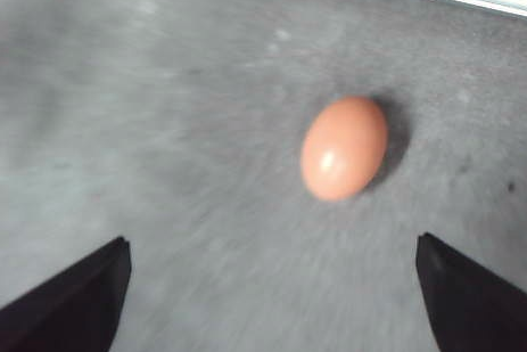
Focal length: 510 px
Question: How wide does the hand have to open to take the egg? Tell me briefly.
Answer: Side to side, the width of the egg is about 1.8in.

Question: Estimate how far from the lens the egg is. Tell me briefly.
Answer: The egg appears at a camera distance of 10.5in.

